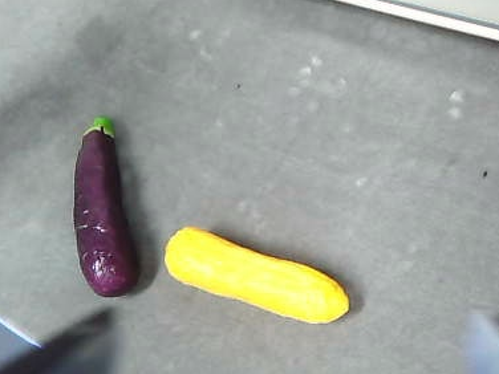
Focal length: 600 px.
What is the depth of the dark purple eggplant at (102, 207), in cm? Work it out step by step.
Physical size ≈ 3.5 cm
Opposite edges: (73, 213), (121, 204)
Size in the image = √((121 - 73)² + (213 - 204)²) = 49 px
Distance from the camera = focal length × physical size / size in the image = 600 × 3.5 / 49 = 42.9 cm
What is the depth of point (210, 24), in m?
0.547
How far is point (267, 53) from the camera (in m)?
0.515
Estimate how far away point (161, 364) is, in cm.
41.6
